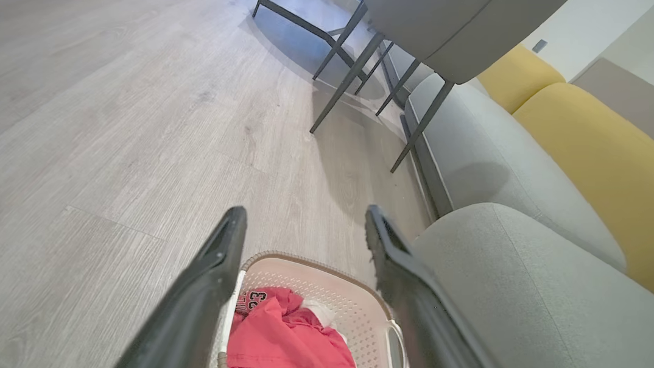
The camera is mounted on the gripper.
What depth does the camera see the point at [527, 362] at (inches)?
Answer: The point at [527, 362] sits about 18.0 inches away.
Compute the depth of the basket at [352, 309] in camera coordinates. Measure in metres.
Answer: Close to 0.587 metres.
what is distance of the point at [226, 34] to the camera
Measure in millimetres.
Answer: 1288 millimetres or so.
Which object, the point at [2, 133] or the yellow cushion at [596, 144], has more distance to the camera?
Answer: The yellow cushion at [596, 144] is more distant.
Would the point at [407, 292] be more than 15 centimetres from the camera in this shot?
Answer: No.
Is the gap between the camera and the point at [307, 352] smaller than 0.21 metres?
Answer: No.
